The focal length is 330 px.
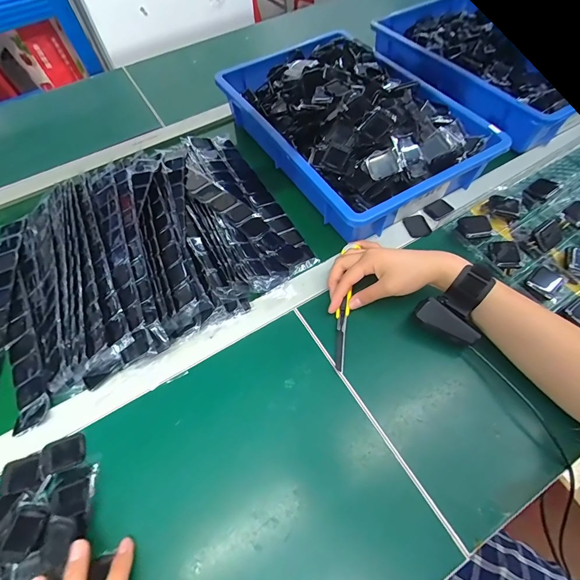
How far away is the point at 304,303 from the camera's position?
444 millimetres

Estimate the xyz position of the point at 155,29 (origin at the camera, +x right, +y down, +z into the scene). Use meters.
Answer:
(-0.446, -0.867, 1.106)

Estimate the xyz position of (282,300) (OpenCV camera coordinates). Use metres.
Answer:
(-0.011, 0.014, 0.447)

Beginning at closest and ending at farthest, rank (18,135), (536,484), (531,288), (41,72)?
(536,484) < (531,288) < (18,135) < (41,72)

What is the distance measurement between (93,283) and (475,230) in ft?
1.682

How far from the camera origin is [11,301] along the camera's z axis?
0.468 metres

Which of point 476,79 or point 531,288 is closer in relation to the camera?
point 531,288

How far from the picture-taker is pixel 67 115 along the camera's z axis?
0.780 meters

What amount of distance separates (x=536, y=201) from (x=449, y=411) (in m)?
0.352

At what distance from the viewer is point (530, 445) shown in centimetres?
34.4

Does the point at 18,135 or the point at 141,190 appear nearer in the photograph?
the point at 141,190

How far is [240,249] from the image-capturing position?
1.522ft

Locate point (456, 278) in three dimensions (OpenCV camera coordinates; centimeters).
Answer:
(18.6, -1.3, 37.2)

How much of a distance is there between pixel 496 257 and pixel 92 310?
517mm

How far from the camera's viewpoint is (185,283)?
421 mm

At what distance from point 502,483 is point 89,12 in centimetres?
145.7

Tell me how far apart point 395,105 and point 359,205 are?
0.544 ft

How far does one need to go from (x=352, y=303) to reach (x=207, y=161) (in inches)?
14.27

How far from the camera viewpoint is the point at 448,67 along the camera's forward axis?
644 millimetres

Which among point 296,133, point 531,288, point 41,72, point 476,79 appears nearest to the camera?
point 531,288

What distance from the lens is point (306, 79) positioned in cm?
53.6

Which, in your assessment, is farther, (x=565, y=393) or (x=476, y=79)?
(x=476, y=79)

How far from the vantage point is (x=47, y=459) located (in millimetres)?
355
